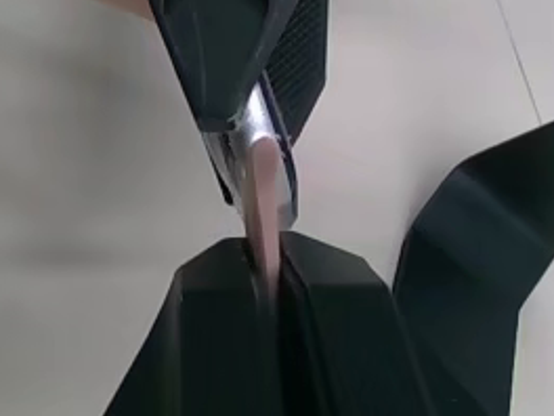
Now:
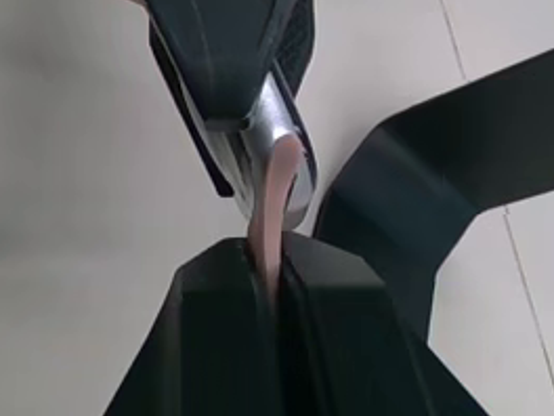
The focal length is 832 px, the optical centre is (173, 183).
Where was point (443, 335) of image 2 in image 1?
[527, 372]
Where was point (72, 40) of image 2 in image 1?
[165, 93]
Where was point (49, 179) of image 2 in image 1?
[148, 221]
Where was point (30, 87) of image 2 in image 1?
[128, 136]
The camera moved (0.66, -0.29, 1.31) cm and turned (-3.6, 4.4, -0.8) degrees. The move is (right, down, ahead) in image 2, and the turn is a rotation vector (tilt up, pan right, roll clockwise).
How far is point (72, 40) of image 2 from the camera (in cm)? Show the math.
In image 1: (165, 93)
Lens distortion: small
Without the rotation = (165, 93) rotated by (3.6, -4.4, 0.8) degrees = (102, 39)
Disparity in x = 102 - 72 = 30 px
Pixels from centre = 102 - 173 = -71 px
Depth = (focal length · move right - pixels from centre · move ahead) / disparity = (832 · 0.66 - (-71) · 1.31) / 30 = (549.12 - (-93.01)) / 30 = 642.13 / 30 = 21.4 cm
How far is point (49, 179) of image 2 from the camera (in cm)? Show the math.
In image 1: (148, 221)
Lens distortion: small
Without the rotation = (148, 221) rotated by (3.6, -4.4, 0.8) degrees = (84, 168)
Disparity in x = 84 - 49 = 35 px
Pixels from centre = 84 - 173 = -89 px
Depth = (focal length · move right - pixels from centre · move ahead) / disparity = (832 · 0.66 - (-89) · 1.31) / 35 = (549.12 - (-116.59)) / 35 = 665.71 / 35 = 19.0 cm
